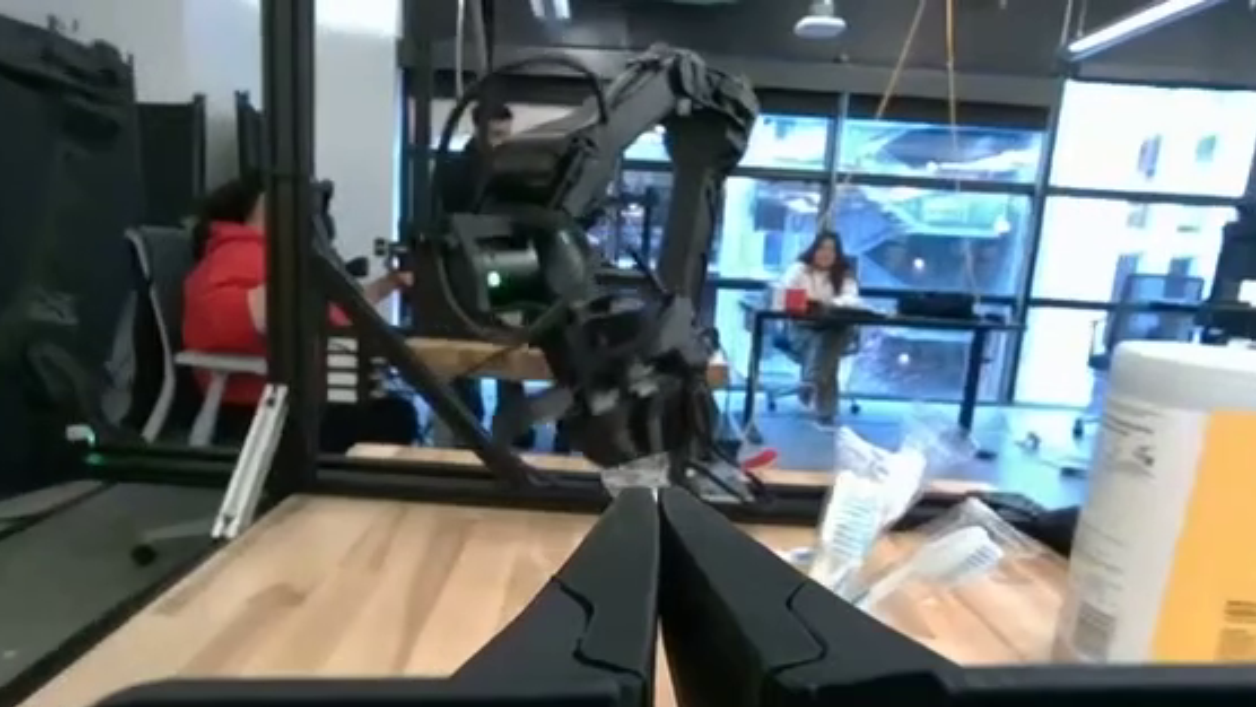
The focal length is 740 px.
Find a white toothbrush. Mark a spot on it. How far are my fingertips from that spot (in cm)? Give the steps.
Where the fingertips would meet: pixel (668, 525), depth ≈ 10.9 cm
White toothbrush: pixel (958, 556), depth ≈ 27.4 cm
Ahead = object depth − fingertip depth = 27.4 − 10.9 = 16.5 cm
Right of the fingertips ≈ 12.5 cm
Down from the fingertips ≈ 4.0 cm
Straight-line distance = √(ahead² + right² + down²) = √(16.5² + 12.5² + 4.0²) = 21.1 cm
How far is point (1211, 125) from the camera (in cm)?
424.1
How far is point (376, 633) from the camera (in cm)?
47.2
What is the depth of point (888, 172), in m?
4.41
